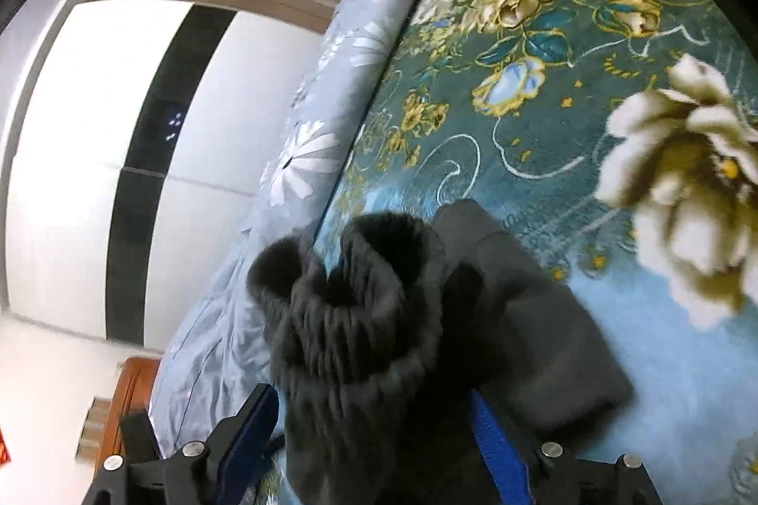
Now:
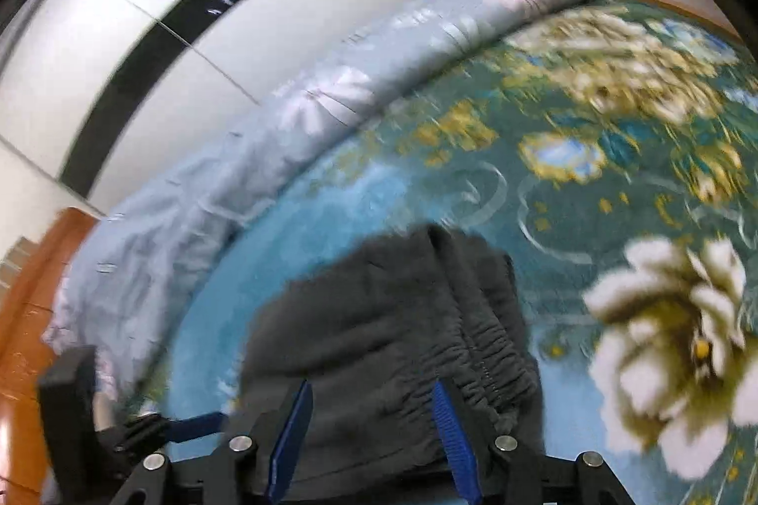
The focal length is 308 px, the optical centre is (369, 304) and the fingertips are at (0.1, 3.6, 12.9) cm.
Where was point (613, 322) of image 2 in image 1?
[635, 200]
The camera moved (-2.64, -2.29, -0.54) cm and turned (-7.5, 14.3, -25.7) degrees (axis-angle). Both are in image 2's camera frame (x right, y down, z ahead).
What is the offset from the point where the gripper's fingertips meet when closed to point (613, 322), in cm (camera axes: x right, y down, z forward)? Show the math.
Same point in image 1: (635, 200)
Lens distortion: too large to triangulate
Depth by eye ≈ 15.0 cm
Right of the camera ≈ 15.5 cm
Down from the camera ≈ 1.1 cm
Offset = (right, down, depth) − fingertips = (15.5, 1.1, 15.0) − (0.1, 3.6, 12.9) = (15.4, -2.5, 2.1) cm
If I closed now, would that point be between the fingertips? no
